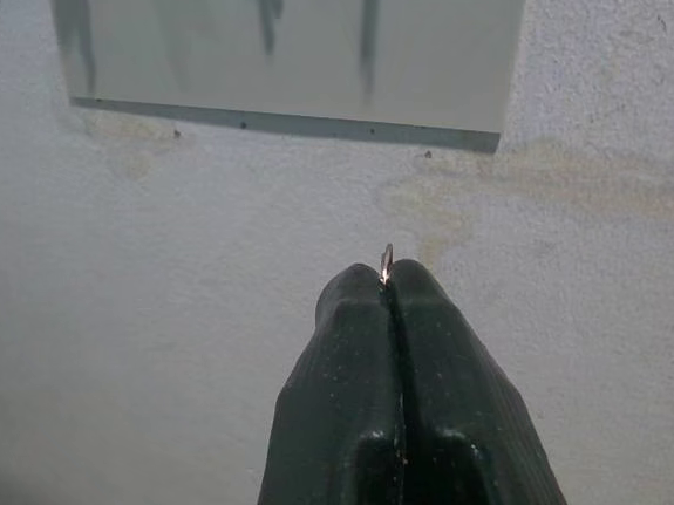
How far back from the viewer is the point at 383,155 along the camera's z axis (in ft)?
0.892

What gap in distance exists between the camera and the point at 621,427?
0.934 ft

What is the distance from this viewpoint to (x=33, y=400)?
1.790 ft

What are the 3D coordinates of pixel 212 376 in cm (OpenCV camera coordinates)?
(-10.7, 10.7, 40.7)

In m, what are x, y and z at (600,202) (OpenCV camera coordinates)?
(0.133, -0.025, 0.240)

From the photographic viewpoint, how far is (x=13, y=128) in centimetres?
37.8

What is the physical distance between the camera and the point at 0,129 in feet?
1.261

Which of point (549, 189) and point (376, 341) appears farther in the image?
point (549, 189)

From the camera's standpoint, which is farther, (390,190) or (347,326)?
(390,190)

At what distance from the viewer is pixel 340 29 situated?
250 millimetres

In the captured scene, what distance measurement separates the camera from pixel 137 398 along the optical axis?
18.22 inches

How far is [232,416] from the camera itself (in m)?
0.418

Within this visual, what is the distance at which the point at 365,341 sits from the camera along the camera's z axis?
0.069 meters

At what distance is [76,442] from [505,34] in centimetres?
59.1

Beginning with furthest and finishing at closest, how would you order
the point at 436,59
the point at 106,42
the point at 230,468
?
the point at 230,468 > the point at 106,42 > the point at 436,59

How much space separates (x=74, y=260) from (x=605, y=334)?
410mm

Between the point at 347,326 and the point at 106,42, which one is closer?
the point at 347,326

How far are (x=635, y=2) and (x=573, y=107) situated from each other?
47mm

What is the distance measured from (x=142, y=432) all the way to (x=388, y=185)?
379 mm

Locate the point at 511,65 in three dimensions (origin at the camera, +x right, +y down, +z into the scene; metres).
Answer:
(0.084, -0.090, 0.229)

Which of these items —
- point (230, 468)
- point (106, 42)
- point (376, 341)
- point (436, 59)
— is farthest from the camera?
point (230, 468)

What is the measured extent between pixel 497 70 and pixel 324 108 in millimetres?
94

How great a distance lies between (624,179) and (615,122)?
1.12 inches
